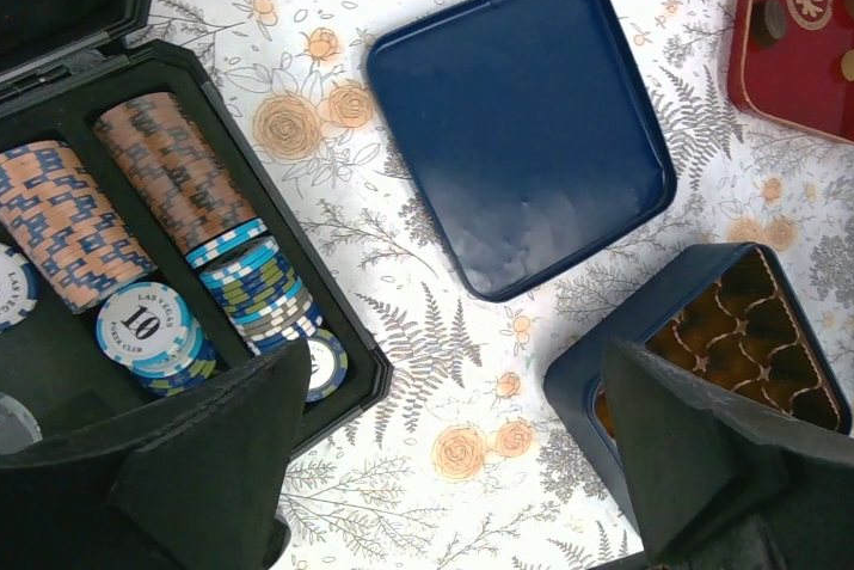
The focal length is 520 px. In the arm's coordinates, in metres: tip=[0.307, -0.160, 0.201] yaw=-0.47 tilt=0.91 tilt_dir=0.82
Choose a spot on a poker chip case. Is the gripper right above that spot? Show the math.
Poker chip case: pixel (60, 71)
Going straight down, the gripper lands at: (362, 314)
Error right in the image ≈ -0.144 m
Error up in the image ≈ 0.115 m
Image right, in the arm's axes = (cos(yaw), sin(yaw)) = (cos(-0.47), sin(-0.47)) = (0.892, -0.453)
Image up, in the arm's axes = (-sin(yaw), cos(yaw)) = (0.453, 0.892)
Move = error right · image right + error up · image up = -0.144 · (0.892, -0.453) + 0.115 · (0.453, 0.892) = (-0.076, 0.168) m
Target = tip + move = (0.307, -0.160) + (-0.076, 0.168) = (0.231, 0.008) m
Length of the move = √((-0.076)² + 0.168²) = 0.184 m
Lined up (within 0.02 m)? 0.184 ≥ 0.02, so no
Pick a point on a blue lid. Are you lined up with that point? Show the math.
Blue lid: pixel (510, 91)
Going straight down, the gripper lands at: (362, 314)
Error right in the image ≈ 0.099 m
Error up in the image ≈ 0.152 m
Image right, in the arm's axes = (cos(yaw), sin(yaw)) = (cos(-0.47), sin(-0.47)) = (0.892, -0.453)
Image up, in the arm's axes = (-sin(yaw), cos(yaw)) = (0.453, 0.892)
Move = error right · image right + error up · image up = 0.099 · (0.892, -0.453) + 0.152 · (0.453, 0.892) = (0.157, 0.091) m
Target = tip + move = (0.307, -0.160) + (0.157, 0.091) = (0.464, -0.069) m
Length of the move = √(0.157² + 0.091²) = 0.181 m
Lined up (within 0.02 m)? 0.181 ≥ 0.02, so no
